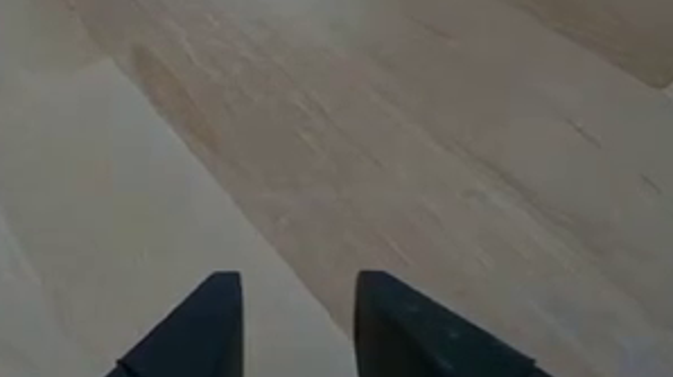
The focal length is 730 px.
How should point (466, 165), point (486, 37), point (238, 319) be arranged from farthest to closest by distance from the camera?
point (486, 37), point (466, 165), point (238, 319)

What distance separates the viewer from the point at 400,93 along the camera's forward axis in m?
0.172

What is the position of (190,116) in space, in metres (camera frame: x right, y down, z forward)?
(-0.035, -0.017, 0.173)

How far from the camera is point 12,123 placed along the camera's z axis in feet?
0.581

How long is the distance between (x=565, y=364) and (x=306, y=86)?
0.278 ft

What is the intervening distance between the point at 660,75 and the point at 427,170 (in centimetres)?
5.6

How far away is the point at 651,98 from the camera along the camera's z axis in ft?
0.541

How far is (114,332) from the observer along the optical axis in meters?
0.136

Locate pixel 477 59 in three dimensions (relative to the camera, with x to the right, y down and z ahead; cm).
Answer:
(3.2, -3.0, 17.8)

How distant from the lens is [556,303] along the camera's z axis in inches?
5.32

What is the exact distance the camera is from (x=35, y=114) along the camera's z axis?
0.179m

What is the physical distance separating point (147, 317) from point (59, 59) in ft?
0.296

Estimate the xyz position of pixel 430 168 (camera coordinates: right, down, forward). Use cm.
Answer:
(1.9, -0.4, 15.7)

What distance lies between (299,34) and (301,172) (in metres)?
0.047

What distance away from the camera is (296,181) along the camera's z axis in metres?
0.158

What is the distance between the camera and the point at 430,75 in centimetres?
17.6

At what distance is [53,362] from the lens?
0.437 ft

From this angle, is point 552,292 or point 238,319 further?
point 552,292

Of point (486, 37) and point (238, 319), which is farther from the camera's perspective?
point (486, 37)

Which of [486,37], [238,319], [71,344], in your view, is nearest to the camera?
[238,319]

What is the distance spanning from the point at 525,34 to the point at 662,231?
0.197ft

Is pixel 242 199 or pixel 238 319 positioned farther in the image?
pixel 242 199

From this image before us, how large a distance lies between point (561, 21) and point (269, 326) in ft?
0.342
